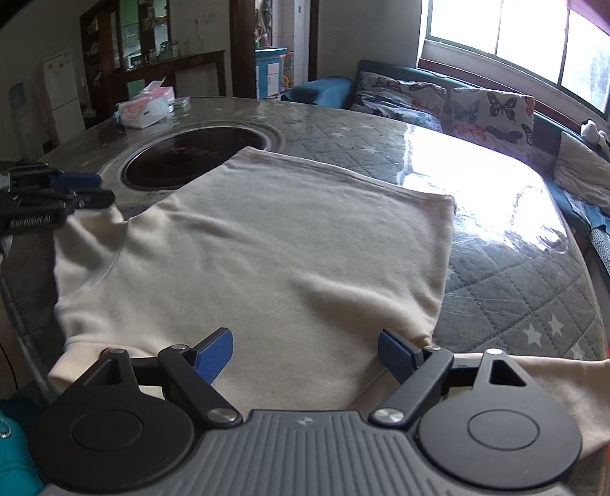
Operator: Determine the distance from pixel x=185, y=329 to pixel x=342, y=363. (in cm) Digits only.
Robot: 10.6
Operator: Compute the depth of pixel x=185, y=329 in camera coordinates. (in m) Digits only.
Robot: 0.178
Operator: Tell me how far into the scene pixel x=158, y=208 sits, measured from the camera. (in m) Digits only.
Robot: 0.259
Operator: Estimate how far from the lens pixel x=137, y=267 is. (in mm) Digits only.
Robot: 210
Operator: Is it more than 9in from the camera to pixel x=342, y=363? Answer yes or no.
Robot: No.
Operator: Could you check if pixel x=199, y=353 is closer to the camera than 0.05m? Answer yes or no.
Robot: No.
